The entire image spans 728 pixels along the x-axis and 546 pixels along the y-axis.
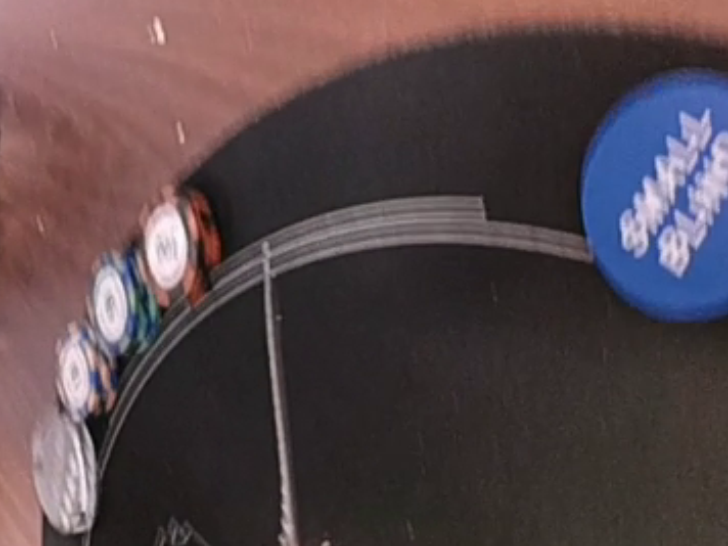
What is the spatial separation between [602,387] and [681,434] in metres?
0.021

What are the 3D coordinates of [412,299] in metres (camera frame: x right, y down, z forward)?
(0.013, 0.007, 0.184)

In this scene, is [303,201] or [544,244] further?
[303,201]

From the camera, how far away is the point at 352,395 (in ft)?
0.643

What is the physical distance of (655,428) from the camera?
0.455 ft

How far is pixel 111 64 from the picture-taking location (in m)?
0.312

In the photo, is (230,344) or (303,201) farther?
(230,344)

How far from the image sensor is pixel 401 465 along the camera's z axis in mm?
183

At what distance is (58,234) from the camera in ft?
1.109

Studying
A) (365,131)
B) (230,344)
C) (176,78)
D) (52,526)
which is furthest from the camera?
(52,526)

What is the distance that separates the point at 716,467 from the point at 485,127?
98 mm

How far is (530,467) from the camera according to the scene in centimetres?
15.8

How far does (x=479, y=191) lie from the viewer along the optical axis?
171mm

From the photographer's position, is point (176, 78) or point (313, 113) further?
point (176, 78)

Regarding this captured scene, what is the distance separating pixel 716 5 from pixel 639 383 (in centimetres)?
8.4

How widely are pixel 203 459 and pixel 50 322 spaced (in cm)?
15.1

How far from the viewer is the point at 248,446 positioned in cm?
22.5

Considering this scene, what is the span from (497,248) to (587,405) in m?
0.044

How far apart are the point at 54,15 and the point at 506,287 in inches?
13.34

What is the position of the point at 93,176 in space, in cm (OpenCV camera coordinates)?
(-13.0, -4.5, 31.4)

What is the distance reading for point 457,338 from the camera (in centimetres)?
17.4

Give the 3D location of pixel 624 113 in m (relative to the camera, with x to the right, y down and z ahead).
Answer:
(0.058, -0.034, 0.142)

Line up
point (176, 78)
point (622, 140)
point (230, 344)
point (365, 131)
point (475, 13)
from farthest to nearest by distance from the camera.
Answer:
point (176, 78)
point (230, 344)
point (365, 131)
point (475, 13)
point (622, 140)
